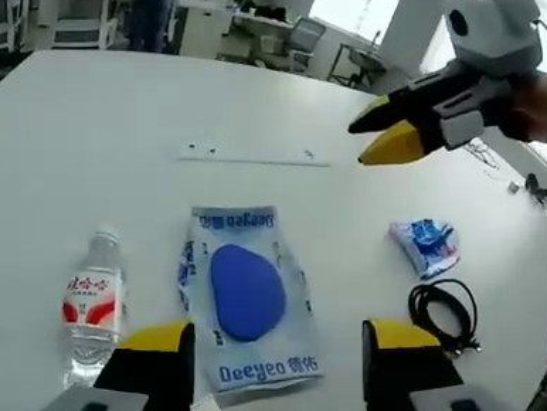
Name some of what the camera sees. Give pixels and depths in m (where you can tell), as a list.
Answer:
- coiled black cable (445, 313)
- white power strip (250, 155): 0.510 m
- white table (72, 139): 0.391 m
- small blue-and-white wrapper (427, 245): 0.420 m
- small water bottle (94, 309)

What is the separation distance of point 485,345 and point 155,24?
2932 millimetres

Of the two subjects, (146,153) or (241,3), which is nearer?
(146,153)

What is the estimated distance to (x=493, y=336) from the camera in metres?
0.336

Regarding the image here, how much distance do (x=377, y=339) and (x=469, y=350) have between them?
1.162 feet

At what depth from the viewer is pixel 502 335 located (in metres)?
0.343

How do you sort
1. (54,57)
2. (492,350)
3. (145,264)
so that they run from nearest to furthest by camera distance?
(145,264) → (492,350) → (54,57)

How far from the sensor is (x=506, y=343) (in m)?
0.329

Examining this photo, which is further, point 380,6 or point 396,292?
point 380,6

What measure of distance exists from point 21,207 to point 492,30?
0.495 meters

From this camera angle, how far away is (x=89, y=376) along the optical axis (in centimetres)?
14.9

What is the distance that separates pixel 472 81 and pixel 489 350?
1.220ft

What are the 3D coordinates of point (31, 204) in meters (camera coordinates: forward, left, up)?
(0.277, 0.295, -0.003)

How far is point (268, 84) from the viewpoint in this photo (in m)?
0.861

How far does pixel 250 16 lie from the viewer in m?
2.835

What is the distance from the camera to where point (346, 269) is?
369mm

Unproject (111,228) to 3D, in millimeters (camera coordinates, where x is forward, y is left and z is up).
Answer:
(302, 183, -28)

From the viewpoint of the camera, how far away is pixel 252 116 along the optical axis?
637mm
